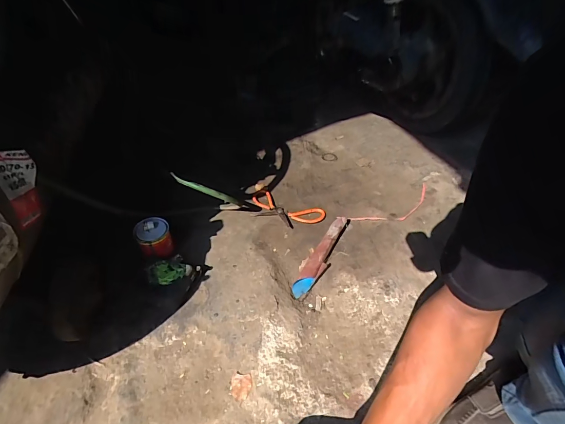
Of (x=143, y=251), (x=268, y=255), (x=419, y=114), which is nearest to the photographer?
(x=143, y=251)

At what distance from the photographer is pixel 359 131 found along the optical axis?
116.6cm

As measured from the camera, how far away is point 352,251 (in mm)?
758

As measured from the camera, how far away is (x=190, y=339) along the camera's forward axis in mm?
597

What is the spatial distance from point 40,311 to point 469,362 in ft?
2.07

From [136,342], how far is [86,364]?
0.09 m

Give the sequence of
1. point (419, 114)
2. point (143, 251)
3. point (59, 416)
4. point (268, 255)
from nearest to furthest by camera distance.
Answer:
point (59, 416)
point (143, 251)
point (268, 255)
point (419, 114)

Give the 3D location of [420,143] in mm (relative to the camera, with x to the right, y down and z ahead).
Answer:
(476, -237, 1100)

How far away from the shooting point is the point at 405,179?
96.8 cm

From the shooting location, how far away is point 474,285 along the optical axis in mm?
326

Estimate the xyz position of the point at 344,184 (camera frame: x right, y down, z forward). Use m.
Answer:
(0.189, -0.083, 0.966)

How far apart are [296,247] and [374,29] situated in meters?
0.82

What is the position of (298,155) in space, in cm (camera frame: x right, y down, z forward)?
(5.3, -18.8, 106.2)

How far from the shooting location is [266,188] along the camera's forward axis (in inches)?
36.67

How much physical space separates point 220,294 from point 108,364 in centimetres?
22.6

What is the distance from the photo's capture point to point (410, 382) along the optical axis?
1.194ft

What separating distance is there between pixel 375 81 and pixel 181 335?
881 millimetres

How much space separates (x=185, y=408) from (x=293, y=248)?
38.9 cm

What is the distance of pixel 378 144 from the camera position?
1099 mm

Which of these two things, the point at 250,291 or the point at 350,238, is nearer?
the point at 250,291

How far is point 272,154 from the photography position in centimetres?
110.4

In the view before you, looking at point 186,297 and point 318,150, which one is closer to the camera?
point 186,297
